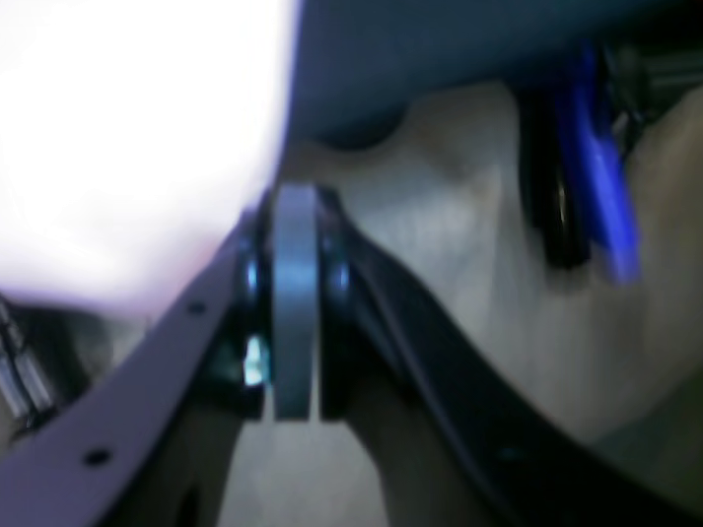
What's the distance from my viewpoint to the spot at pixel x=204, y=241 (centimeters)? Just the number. 15.1
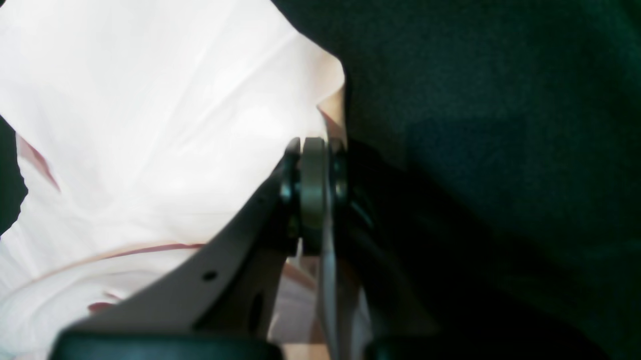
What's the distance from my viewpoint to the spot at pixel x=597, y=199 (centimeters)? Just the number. 10.3
